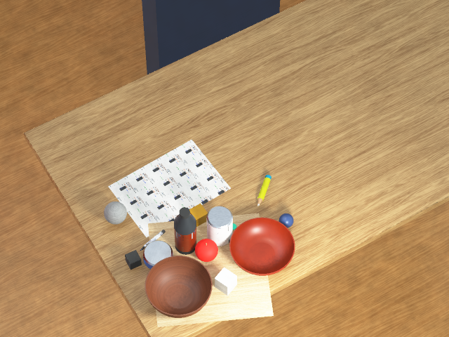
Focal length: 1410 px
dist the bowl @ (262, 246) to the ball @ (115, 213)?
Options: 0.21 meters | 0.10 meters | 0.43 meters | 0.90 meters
0.43 meters
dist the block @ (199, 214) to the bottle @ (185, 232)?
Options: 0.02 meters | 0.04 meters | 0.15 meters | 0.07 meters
0.15 meters
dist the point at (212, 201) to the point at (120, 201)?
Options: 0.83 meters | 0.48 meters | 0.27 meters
0.27 meters
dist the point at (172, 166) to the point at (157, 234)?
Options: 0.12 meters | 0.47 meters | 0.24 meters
0.24 meters
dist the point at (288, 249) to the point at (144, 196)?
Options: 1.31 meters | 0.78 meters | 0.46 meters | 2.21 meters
0.46 meters
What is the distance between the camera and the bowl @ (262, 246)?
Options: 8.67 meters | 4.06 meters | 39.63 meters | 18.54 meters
4.06 meters
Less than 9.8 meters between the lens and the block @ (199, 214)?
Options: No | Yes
Yes
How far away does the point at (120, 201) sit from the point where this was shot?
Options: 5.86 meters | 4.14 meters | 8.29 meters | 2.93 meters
4.14 meters
